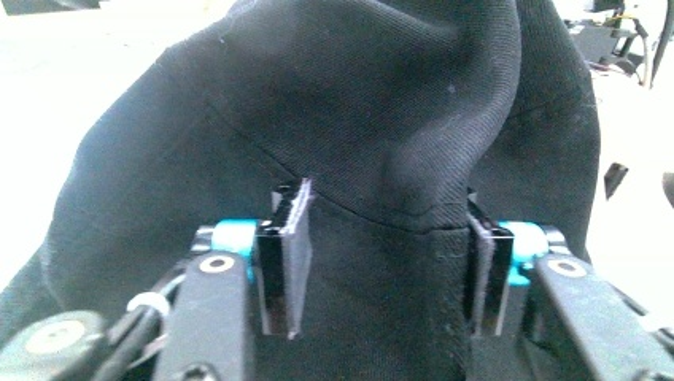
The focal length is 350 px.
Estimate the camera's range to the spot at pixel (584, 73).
It's 130 mm away.

